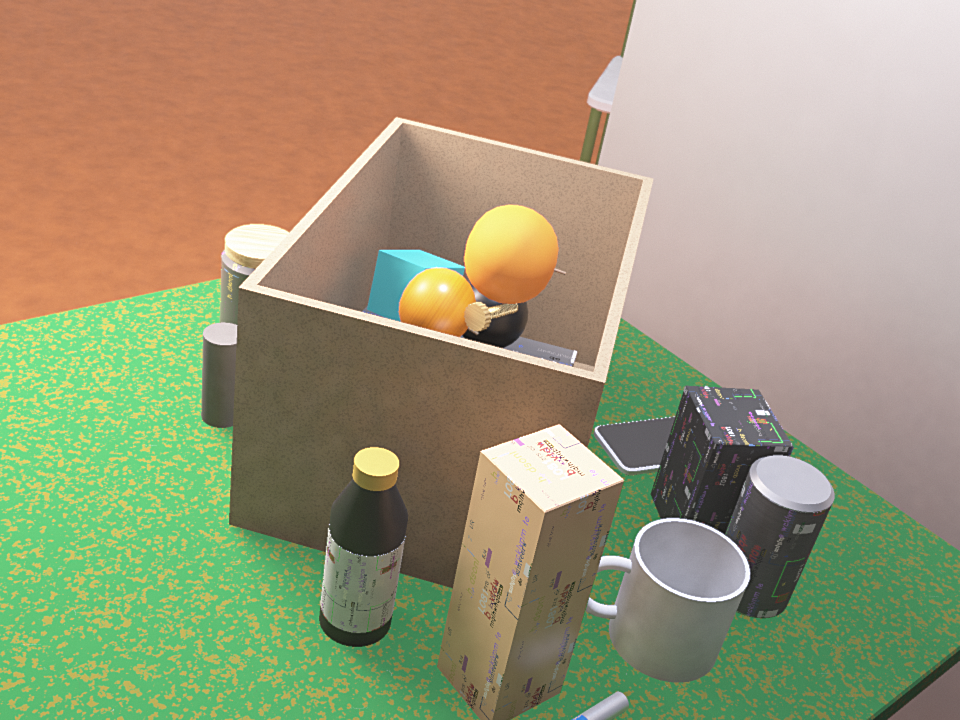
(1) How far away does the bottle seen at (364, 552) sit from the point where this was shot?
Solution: I'd say 28.4 in.
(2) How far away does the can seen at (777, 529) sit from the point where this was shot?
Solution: I'd say 31.8 in.
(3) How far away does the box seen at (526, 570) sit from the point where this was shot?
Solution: I'd say 25.6 in.
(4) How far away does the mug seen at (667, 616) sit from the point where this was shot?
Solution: I'd say 29.9 in.
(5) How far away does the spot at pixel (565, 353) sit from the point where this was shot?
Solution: I'd say 39.4 in.
